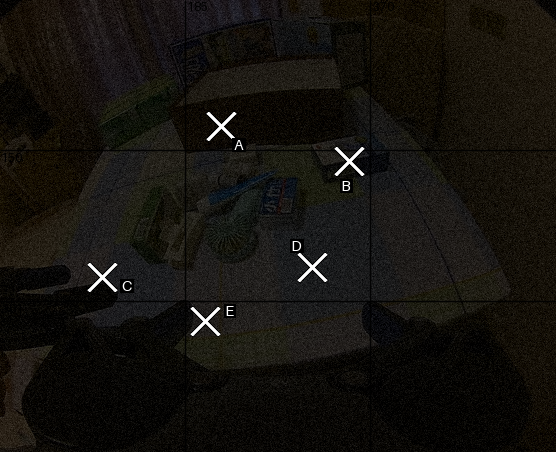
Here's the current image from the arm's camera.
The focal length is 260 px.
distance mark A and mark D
33.4cm
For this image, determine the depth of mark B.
38.2cm
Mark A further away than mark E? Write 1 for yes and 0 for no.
1
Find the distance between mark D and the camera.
32.6cm
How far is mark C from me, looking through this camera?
36.9cm
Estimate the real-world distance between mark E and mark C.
22.3cm
